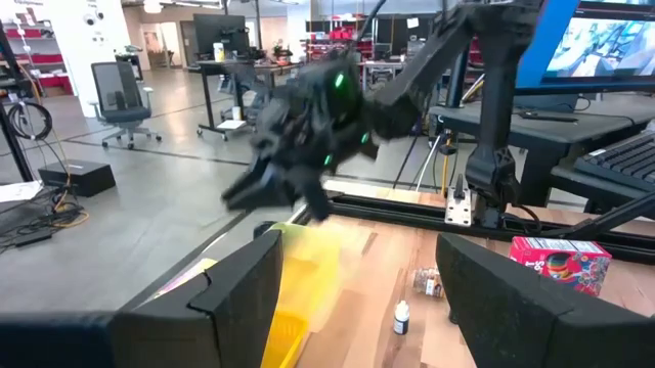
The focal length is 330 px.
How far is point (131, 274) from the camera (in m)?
1.891
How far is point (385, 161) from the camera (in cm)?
349.4
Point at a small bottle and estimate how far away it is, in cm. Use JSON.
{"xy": [401, 316], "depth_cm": 43.4}
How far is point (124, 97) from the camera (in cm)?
367.4
